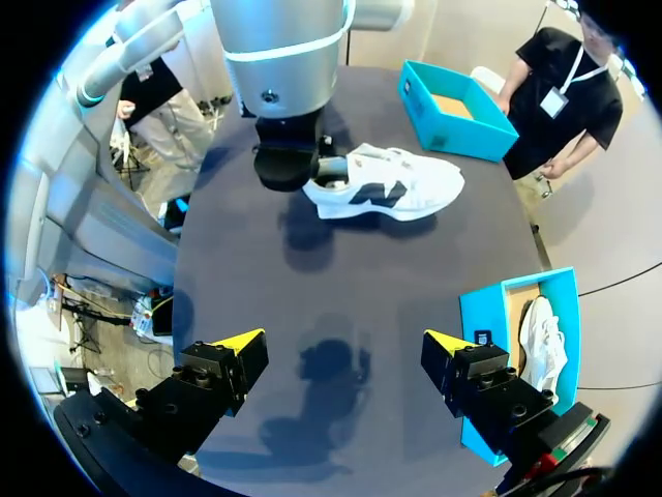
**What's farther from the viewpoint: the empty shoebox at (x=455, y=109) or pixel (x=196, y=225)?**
the empty shoebox at (x=455, y=109)

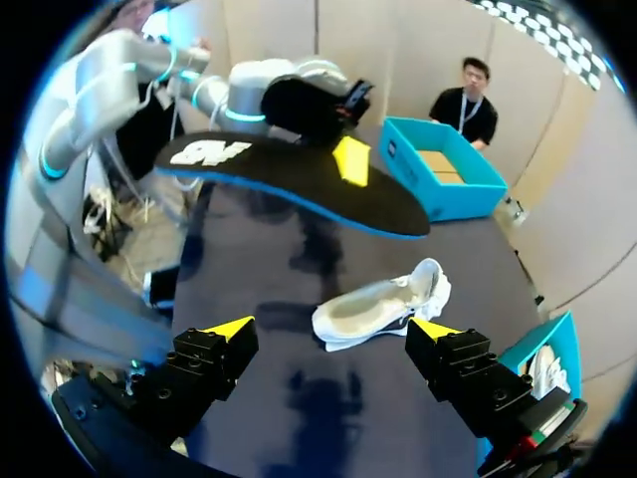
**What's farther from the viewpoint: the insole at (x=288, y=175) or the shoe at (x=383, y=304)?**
the shoe

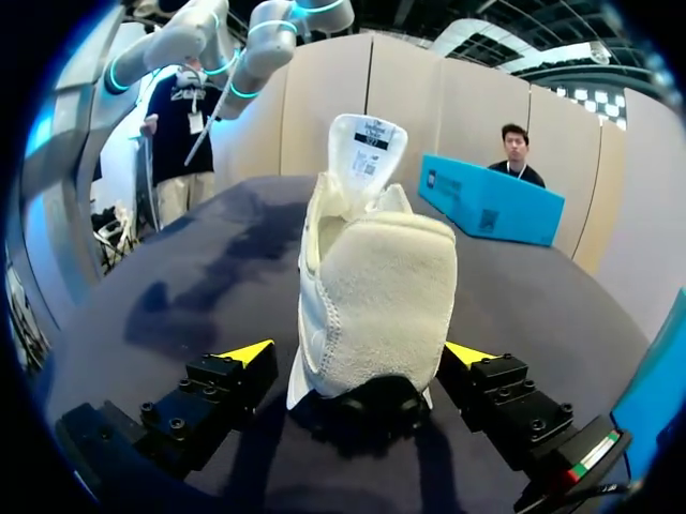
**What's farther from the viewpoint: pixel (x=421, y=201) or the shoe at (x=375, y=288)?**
pixel (x=421, y=201)

